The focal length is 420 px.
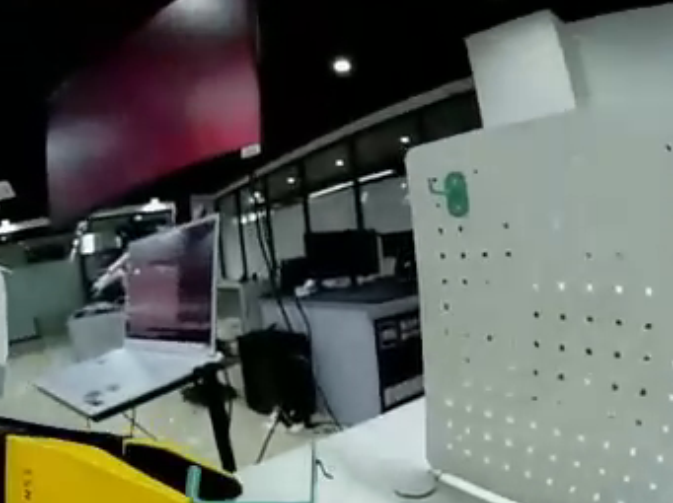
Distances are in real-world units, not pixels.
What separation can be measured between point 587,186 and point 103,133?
776mm

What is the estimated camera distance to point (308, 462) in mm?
498

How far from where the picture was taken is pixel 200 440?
7.210 feet

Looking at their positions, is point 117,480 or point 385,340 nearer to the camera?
point 117,480

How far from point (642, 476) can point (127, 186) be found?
809 mm

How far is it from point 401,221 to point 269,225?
1939mm

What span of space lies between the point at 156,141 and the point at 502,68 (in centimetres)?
261.1

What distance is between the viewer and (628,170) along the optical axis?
254 mm

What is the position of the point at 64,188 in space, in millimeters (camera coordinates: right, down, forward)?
(-574, -165, 755)

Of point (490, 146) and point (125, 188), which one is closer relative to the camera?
point (490, 146)

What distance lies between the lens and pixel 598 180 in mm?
274

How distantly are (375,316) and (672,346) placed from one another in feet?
6.77

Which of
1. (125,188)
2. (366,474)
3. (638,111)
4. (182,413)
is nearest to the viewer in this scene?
(638,111)

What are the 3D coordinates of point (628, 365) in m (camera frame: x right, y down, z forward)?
(0.228, 0.075, 0.257)

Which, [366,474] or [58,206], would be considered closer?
[366,474]

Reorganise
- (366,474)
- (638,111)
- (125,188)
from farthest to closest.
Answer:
(125,188), (366,474), (638,111)

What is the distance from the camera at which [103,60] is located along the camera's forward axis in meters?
0.70

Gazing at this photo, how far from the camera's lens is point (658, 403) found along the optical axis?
0.23 m

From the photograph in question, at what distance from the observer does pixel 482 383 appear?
37.6 cm

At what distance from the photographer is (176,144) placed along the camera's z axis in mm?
615

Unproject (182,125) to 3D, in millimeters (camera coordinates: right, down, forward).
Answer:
(-236, -209, 609)

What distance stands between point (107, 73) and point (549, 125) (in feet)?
2.55

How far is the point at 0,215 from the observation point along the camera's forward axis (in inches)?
183.08
